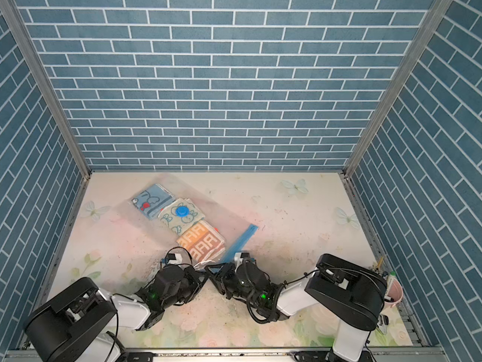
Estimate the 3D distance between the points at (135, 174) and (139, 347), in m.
0.706
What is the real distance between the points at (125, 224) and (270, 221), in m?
0.562
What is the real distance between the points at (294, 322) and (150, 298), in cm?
44.6
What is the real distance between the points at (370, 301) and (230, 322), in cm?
45.8
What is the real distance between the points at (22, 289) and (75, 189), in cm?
47.9
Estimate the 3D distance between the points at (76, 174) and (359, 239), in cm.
119.0
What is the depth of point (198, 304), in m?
0.867
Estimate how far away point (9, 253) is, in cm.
78.8
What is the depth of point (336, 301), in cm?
49.0
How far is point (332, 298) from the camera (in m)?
0.495
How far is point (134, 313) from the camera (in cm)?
59.4
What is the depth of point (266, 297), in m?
0.737
